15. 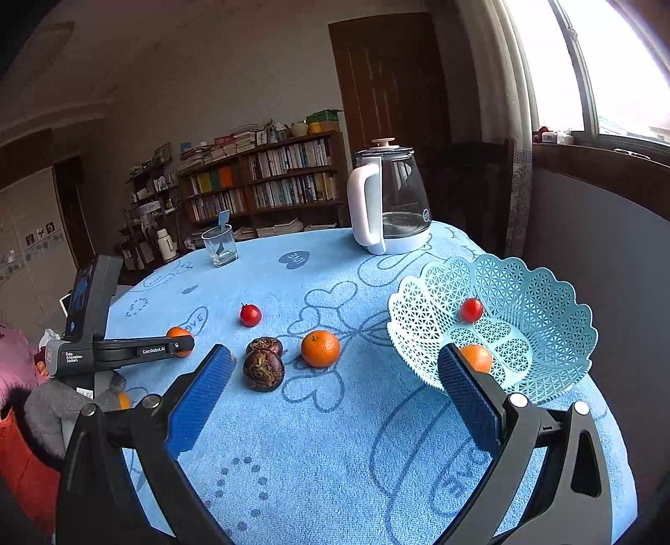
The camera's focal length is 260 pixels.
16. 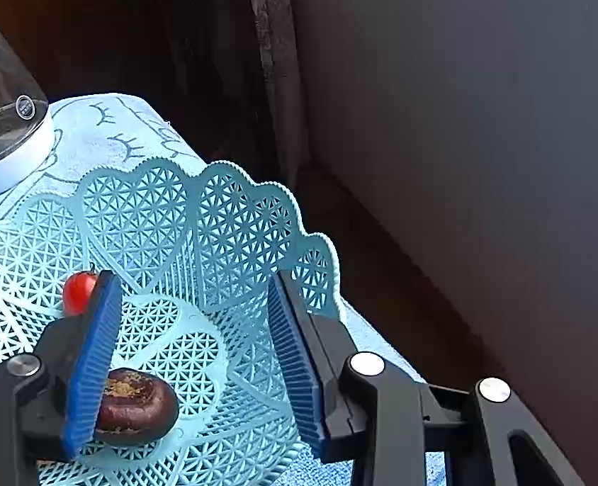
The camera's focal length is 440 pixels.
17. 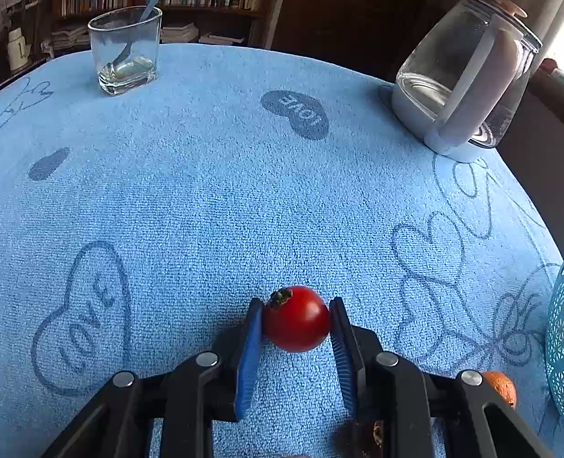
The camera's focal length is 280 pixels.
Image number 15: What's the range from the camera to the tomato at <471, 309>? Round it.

The depth is 0.25 meters.

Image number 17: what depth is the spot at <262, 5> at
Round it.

Its depth is about 1.21 meters.

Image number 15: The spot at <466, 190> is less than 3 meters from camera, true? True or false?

True.

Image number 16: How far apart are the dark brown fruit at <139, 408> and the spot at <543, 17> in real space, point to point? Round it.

Somewhere around 0.55 meters.

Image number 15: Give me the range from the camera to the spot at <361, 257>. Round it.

About 0.46 meters.

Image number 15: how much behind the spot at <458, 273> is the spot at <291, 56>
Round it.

It's 1.25 meters deeper.

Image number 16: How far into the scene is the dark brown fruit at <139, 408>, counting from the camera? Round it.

0.15 meters, roughly.

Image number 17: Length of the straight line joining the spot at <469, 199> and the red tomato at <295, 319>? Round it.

I get 0.22 meters.

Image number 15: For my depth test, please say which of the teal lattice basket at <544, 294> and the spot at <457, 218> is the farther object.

The more distant is the spot at <457, 218>.

